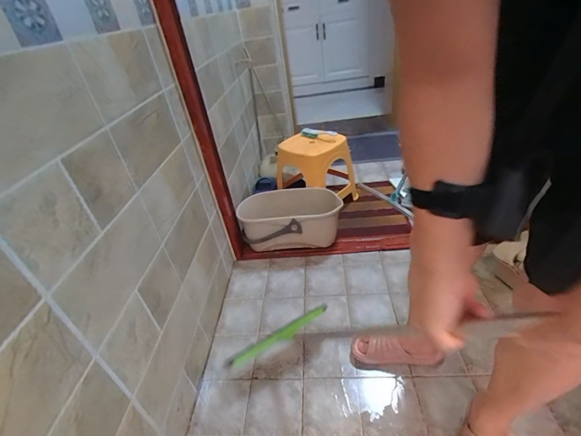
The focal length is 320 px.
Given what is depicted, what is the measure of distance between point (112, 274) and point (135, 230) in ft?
0.41

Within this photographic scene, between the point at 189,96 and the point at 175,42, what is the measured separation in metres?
0.15

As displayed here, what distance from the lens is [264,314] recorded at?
3.654 ft

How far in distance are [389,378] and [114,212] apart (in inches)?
31.71

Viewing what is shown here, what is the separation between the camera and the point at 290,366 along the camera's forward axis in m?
0.93

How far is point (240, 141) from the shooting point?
66.80 inches

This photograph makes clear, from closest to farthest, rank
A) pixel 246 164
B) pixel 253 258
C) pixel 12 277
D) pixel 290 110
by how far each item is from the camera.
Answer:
1. pixel 12 277
2. pixel 253 258
3. pixel 246 164
4. pixel 290 110

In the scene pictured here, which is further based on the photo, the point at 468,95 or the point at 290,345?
the point at 290,345

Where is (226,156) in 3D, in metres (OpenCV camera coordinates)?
(-0.292, -0.282, 1.457)

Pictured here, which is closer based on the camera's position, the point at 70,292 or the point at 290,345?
the point at 70,292

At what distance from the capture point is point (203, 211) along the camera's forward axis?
1078 mm

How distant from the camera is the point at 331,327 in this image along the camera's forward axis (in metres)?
1.03

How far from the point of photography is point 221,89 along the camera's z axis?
4.599 ft

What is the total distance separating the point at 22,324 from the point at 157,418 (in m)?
0.42

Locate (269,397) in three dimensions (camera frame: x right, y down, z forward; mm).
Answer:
(-58, 490, 868)

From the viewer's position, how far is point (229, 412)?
33.56 inches

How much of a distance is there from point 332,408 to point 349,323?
0.27 m

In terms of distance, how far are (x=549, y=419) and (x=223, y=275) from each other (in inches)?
40.02

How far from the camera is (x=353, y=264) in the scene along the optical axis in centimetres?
125.3

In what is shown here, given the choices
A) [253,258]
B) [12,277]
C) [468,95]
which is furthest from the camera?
[253,258]

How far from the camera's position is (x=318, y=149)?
143.4 centimetres

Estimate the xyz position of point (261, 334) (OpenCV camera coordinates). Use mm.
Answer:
(-97, 381, 1044)

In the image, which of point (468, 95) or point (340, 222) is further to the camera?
point (340, 222)
